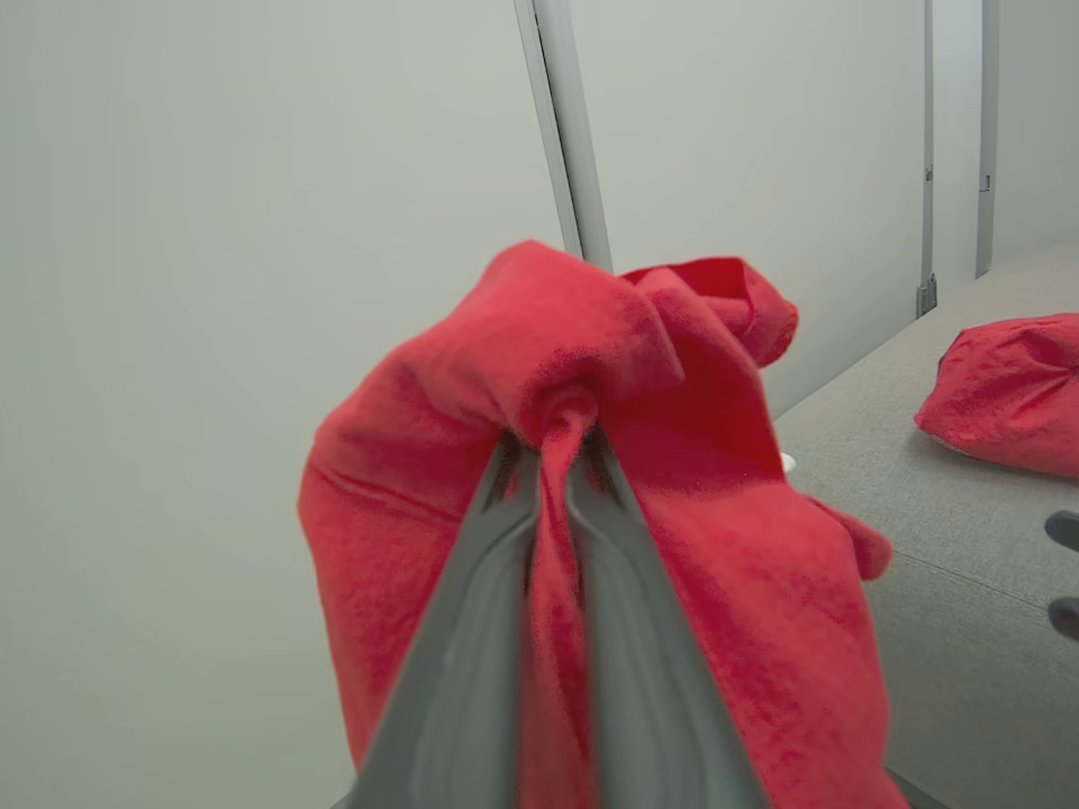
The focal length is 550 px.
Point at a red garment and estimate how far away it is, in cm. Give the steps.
Pixel: (1040, 374)
Endpoints: (1022, 468), (1056, 315)
Size in pixels = √((1056 − 1022)² + (468 − 315)²) = 157 px
Actual size ≈ 12.3 cm
Distance = focal length × actual size / size in pixels = 550 × 12.3 / 157 = 43.1 cm
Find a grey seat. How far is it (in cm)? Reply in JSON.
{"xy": [1034, 726], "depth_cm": 35.5}
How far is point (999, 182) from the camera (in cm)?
124.5
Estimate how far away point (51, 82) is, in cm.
38.4
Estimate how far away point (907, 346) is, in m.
0.729
